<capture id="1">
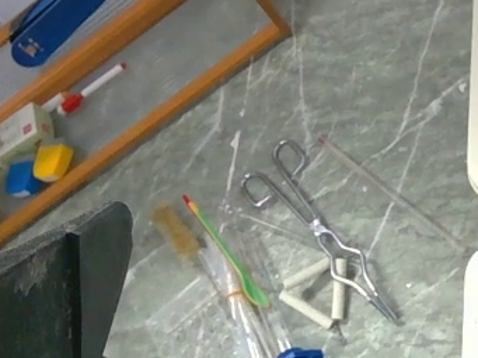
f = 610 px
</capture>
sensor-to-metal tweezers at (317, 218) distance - 0.606m
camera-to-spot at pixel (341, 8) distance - 0.703m
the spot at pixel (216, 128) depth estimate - 0.731m
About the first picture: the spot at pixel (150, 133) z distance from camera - 0.779m
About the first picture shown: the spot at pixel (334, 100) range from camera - 0.657m
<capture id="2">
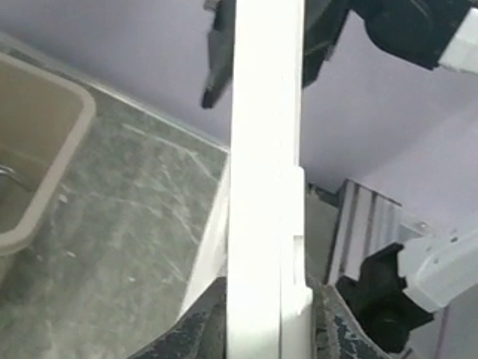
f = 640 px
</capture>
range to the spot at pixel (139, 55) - 0.898m
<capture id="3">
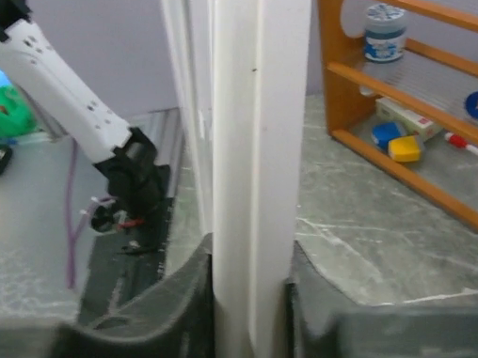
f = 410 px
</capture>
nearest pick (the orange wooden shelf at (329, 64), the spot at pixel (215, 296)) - The spot at pixel (215, 296)
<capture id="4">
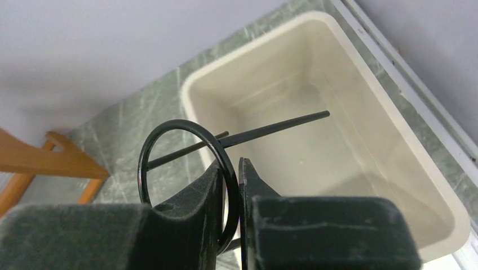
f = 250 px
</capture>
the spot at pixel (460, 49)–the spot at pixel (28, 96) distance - 0.690m
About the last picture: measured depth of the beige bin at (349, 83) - 0.306m
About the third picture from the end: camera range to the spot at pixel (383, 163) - 0.918m
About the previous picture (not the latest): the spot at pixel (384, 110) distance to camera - 0.728m
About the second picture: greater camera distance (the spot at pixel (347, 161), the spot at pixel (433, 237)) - The spot at pixel (347, 161)
